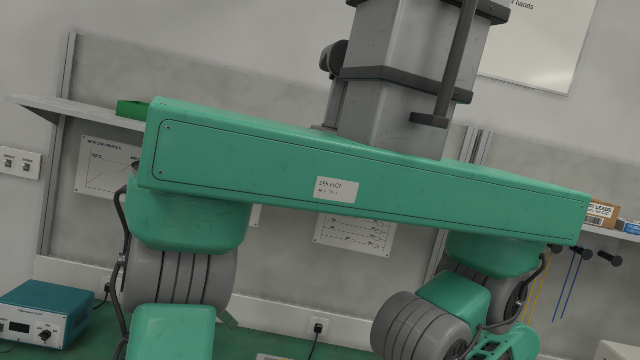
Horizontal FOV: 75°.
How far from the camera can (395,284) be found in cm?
163.4

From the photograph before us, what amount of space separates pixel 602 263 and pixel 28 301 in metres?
2.039

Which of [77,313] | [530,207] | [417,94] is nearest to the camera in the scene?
[417,94]

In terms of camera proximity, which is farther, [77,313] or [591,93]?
[591,93]

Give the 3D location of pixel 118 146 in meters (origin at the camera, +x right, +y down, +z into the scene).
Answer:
(-0.731, -0.122, 1.504)

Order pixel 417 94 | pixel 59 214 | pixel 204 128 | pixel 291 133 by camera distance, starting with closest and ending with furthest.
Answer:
pixel 204 128, pixel 291 133, pixel 417 94, pixel 59 214

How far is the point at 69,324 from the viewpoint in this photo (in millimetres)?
1251

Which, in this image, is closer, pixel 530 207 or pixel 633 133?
pixel 530 207

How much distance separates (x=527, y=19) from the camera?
58.95 inches

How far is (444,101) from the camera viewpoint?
17.87 inches

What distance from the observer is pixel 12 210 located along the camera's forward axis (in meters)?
1.555

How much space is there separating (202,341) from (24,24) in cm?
152.7

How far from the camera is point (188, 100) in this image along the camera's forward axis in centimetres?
149.0

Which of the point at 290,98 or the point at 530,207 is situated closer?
the point at 530,207

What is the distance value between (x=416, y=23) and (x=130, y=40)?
4.302 feet

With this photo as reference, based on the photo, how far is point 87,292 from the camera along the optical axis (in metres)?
1.371

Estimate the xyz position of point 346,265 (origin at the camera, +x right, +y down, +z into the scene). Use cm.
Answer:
(10.3, 33.3, 161.4)

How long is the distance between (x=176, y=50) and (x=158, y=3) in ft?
0.548

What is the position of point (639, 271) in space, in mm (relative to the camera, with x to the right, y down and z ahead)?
(1280, 367, 1661)

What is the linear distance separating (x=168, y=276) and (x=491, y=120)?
4.658 ft

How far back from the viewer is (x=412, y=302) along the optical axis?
580mm

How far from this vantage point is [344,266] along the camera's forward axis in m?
1.614

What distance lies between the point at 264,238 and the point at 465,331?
111.1 centimetres
